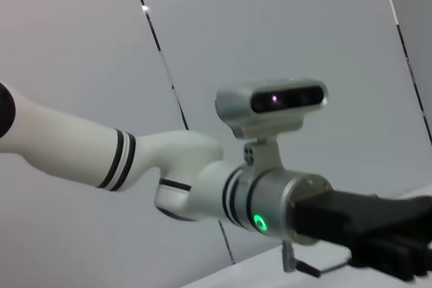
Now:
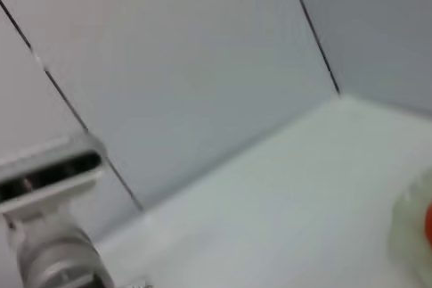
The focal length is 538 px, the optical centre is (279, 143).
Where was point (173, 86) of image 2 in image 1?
[284, 141]
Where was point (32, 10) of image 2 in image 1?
[181, 54]
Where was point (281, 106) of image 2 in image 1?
[383, 182]
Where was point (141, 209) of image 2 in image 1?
[233, 259]
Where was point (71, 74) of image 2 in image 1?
[200, 114]
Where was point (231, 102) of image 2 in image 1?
[335, 168]
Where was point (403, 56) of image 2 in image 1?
out of view
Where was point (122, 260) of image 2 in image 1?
out of view
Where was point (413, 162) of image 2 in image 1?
out of view
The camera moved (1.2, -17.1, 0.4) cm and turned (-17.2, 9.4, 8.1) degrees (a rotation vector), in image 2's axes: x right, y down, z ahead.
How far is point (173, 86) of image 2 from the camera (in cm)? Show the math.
In image 1: (284, 141)
Lens distortion: small
Without the rotation = (284, 141) rotated by (17.2, -9.4, -8.1) degrees = (180, -21)
Parallax in y = -21 - 86 = -107 px
Pixels from centre = -21 - 143 = -164 px
Depth = (focal length * move down - pixels from centre * move ahead) / parallax = (538 * (-17.1) - (-164) * 0.4) / (-107) = (-9199.8 - (-65.6)) / (-107) = -9134.2 / (-107) = 85.4 cm
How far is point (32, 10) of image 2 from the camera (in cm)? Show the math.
In image 1: (181, 54)
Lens distortion: small
Without the rotation = (181, 54) rotated by (17.2, -9.4, -8.1) degrees = (44, -111)
Parallax in y = -111 - 10 = -121 px
Pixels from centre = -111 - 143 = -254 px
Depth = (focal length * move down - pixels from centre * move ahead) / parallax = (538 * (-17.1) - (-254) * 0.4) / (-121) = (-9199.8 - (-101.6)) / (-121) = -9098.2 / (-121) = 75.2 cm
